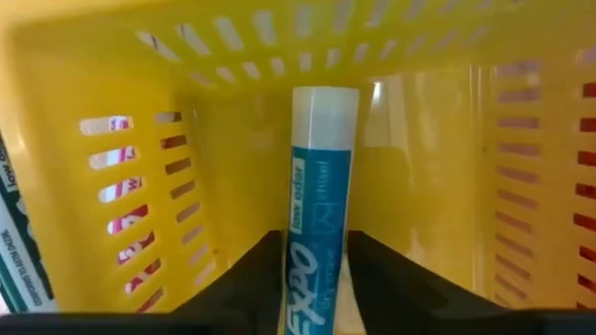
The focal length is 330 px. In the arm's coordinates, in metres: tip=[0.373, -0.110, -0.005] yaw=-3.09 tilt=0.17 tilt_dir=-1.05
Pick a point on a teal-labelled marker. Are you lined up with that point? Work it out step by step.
Teal-labelled marker: at (315, 244)
Going straight down, the gripper lands at: (315, 240)
Gap right in the picture ≈ -0.001 m
Gap up in the picture ≈ 0.008 m
Picture right, in the arm's axes = (cos(yaw), sin(yaw)) = (cos(-3.09), sin(-3.09)) = (-0.999, -0.052)
Picture up, in the arm's axes = (-sin(yaw), cos(yaw)) = (0.052, -0.999)
Move = gap right × picture right + gap up × picture up = -0.001 × (-0.999, -0.052) + 0.008 × (0.052, -0.999) = (0.001, -0.008) m
New position = tip + move = (0.373, -0.110) + (0.001, -0.008) = (0.374, -0.118) m
Length of the move = √(0.001² + (-0.008)²) = 0.008 m
Lined up (within 0.02 m)? 0.008 < 0.02, so yes
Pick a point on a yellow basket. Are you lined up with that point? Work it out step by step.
Yellow basket: at (211, 112)
Going straight down, the gripper lands at: (315, 240)
Gap right in the picture ≈ -0.033 m
Gap up in the picture ≈ 0.042 m
Picture right, in the arm's axes = (cos(yaw), sin(yaw)) = (cos(-3.09), sin(-3.09)) = (-0.999, -0.052)
Picture up, in the arm's axes = (-sin(yaw), cos(yaw)) = (0.052, -0.999)
Move = gap right × picture right + gap up × picture up = -0.033 × (-0.999, -0.052) + 0.042 × (0.052, -0.999) = (0.035, -0.040) m
New position = tip + move = (0.373, -0.110) + (0.035, -0.040) = (0.408, -0.150) m
Length of the move = √(0.035² + (-0.040)²) = 0.053 m
Lined up (within 0.02 m)? 0.053 ≥ 0.02, so no
